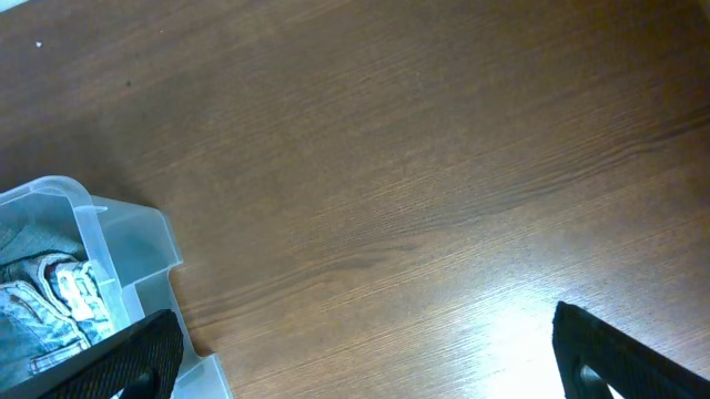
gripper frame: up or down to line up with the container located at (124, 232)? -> For pointing at the container located at (124, 232), the required vertical shift in the gripper frame is down.
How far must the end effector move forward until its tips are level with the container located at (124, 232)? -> In the gripper's forward direction, the gap from the tips to the container located at (124, 232) measures 18.5 centimeters.
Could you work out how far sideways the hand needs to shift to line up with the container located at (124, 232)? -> The side-to-side move that centers the gripper on the container located at (124, 232) is 18.9 centimeters left.
